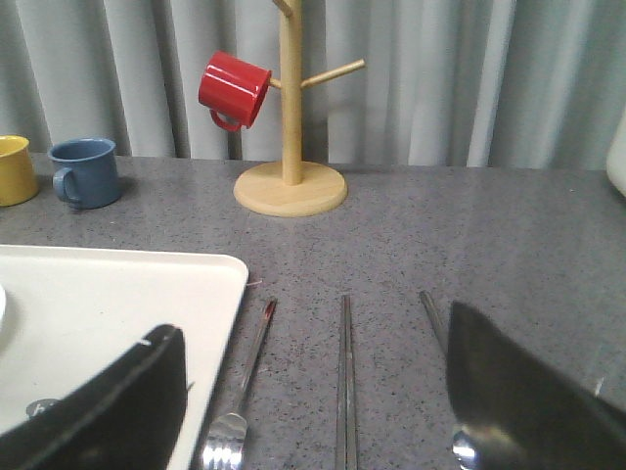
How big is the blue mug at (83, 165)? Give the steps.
True span ≈ 9.1 cm
Endpoints: (80, 138), (89, 208)
Span in pixels = √((89 − 80)² + (208 − 138)²) = 71 px
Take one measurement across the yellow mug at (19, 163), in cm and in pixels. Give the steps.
True span ≈ 8.4 cm
Endpoints: (19, 136), (19, 203)
Span in pixels = 203 − 136 = 67 px
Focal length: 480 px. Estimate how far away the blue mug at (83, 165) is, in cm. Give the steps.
Depth = focal length × true span ÷ span in pixels = 480 × 9.1 ÷ 71 = 61.5 cm
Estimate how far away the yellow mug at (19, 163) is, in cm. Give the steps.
Depth = focal length × true span ÷ span in pixels = 480 × 8.4 ÷ 67 = 60.2 cm
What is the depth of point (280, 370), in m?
0.370
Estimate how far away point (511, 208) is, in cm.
59.5
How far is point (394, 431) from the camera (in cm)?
32.6
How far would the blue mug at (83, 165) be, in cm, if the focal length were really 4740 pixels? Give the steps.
Depth = focal length × true span ÷ span in pixels = 4740 × 9.1 ÷ 71 = 607.5 cm
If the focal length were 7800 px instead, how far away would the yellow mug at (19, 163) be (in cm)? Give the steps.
Depth = focal length × true span ÷ span in pixels = 7800 × 8.4 ÷ 67 = 977.9 cm
